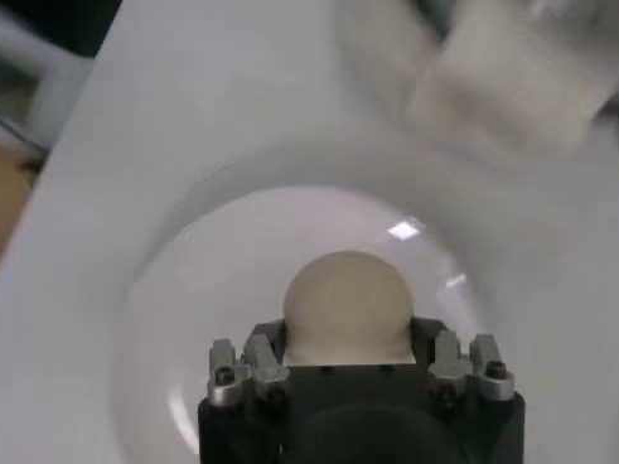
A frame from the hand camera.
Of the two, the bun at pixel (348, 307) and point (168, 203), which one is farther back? Point (168, 203)
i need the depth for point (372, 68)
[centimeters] 38.1 centimeters
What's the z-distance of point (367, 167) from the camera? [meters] 0.378 meters
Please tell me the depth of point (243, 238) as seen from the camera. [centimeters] 34.9 centimeters
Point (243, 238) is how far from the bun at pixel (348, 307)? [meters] 0.155 meters
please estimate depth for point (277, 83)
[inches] 14.7 inches
